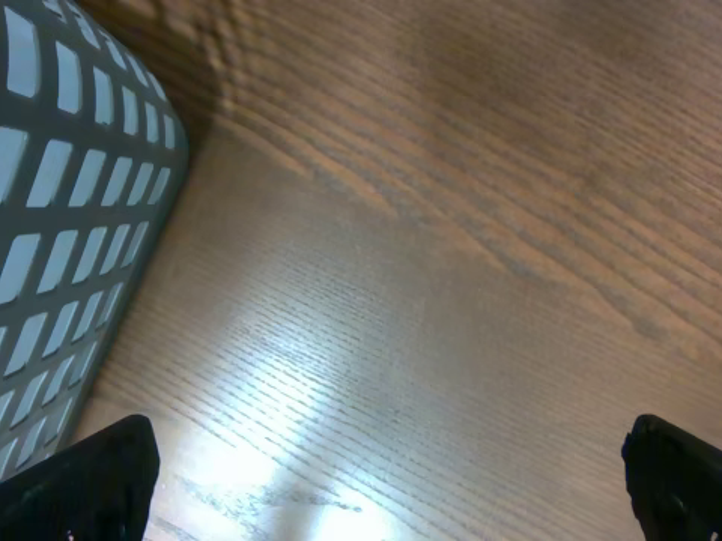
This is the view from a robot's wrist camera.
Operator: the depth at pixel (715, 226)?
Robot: 284 mm.
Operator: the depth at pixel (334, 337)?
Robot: 312 mm.
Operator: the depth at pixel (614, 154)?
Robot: 286 mm.
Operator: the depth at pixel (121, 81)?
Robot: 199 mm.
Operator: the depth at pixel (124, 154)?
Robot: 208 mm.
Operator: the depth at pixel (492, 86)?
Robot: 289 mm.
